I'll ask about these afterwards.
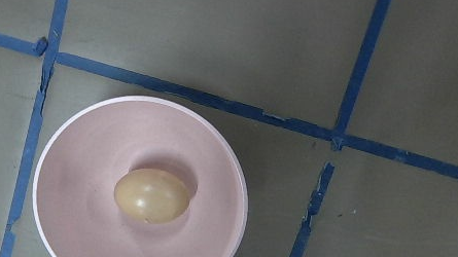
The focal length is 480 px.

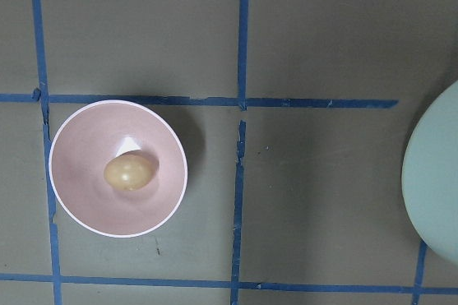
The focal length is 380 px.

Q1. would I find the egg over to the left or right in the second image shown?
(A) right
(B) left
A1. B

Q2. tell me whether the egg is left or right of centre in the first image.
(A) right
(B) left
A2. B

